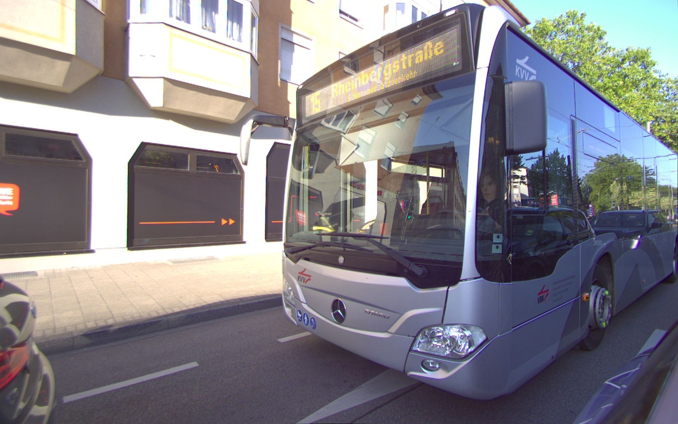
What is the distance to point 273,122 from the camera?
3.95 m

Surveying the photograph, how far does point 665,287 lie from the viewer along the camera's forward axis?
6.88 m

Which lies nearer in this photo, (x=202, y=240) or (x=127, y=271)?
(x=127, y=271)

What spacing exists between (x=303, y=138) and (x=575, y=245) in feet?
9.61

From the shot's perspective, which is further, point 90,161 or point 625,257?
point 90,161

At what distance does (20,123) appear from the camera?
6824mm

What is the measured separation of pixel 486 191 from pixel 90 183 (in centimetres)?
832

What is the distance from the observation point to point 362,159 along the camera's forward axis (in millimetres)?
3331

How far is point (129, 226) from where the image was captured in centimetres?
820

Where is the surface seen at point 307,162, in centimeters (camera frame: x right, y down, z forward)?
(-33, -53, 420)

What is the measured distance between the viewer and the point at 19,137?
289 inches

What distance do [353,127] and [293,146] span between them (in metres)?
0.91

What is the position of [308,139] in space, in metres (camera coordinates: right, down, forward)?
(-0.31, -0.77, 4.13)

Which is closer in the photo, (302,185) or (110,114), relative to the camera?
(302,185)

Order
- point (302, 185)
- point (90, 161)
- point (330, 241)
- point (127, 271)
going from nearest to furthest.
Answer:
point (330, 241)
point (302, 185)
point (127, 271)
point (90, 161)

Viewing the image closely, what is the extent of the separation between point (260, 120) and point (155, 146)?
5836 millimetres

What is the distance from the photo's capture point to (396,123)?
3068mm

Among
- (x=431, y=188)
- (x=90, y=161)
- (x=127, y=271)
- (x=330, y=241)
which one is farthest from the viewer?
(x=90, y=161)

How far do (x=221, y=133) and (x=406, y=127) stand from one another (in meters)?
7.66

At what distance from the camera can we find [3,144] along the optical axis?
6719 mm

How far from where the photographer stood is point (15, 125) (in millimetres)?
6845

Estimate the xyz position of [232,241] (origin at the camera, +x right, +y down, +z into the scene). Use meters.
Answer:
(-2.84, 0.91, 9.77)

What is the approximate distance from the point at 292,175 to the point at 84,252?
20.3 feet
